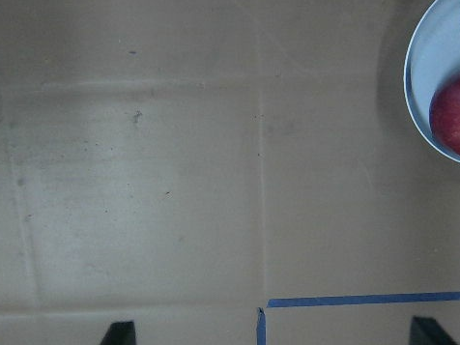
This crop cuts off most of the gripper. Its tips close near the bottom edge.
- Tool tip up/down in camera frame to the plate at column 428, row 82: up
- left/right shift for the plate at column 428, row 82 (centimetres): right by 16.8
- the plate at column 428, row 82 z distance from camera (centimetres): 42.7
